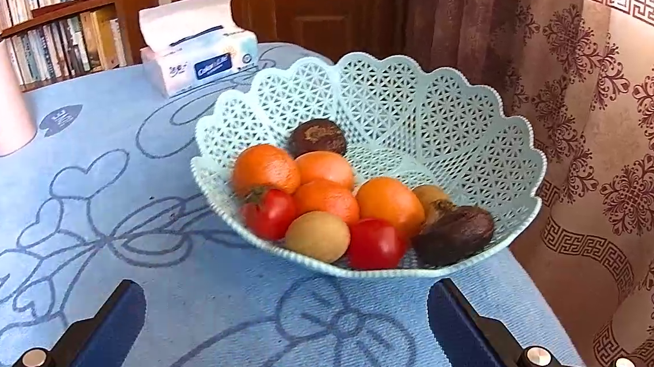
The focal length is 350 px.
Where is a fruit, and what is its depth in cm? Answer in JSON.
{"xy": [259, 164], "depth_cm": 18.9}
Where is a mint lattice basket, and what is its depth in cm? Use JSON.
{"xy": [413, 125], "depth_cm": 27.2}
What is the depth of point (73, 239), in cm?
21.5
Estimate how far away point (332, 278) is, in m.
0.187
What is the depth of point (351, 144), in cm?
28.1
